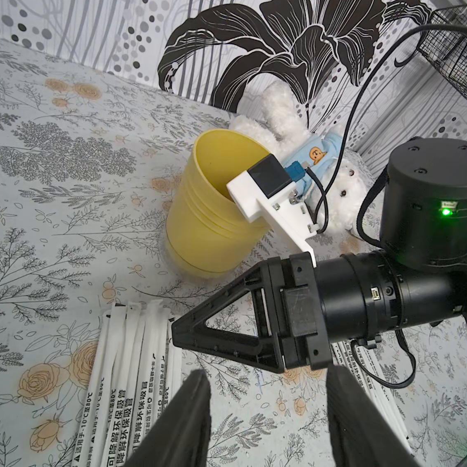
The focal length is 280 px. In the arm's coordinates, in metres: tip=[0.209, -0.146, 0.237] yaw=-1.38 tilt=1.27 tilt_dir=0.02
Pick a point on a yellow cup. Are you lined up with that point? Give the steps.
Yellow cup: at (212, 237)
Where the gripper would land if it went straight down: (135, 454)
Offset right in the picture ≈ 0.007 m
Offset up in the picture ≈ 0.154 m
Picture right, in the arm's axes = (cos(yaw), sin(yaw)) = (cos(-1.38), sin(-1.38)) = (0.190, -0.982)
Picture up, in the arm's axes = (-sin(yaw), cos(yaw)) = (0.982, 0.190)
Move = offset right × picture right + offset up × picture up = 0.007 × (0.190, -0.982) + 0.154 × (0.982, 0.190) = (0.153, 0.022) m
New position = tip + move = (0.209, -0.146) + (0.153, 0.022) = (0.362, -0.124) m
Distance to move = √(0.153² + 0.022²) = 0.155 m
Lined up (within 0.02 m)? 0.155 ≥ 0.02, so no
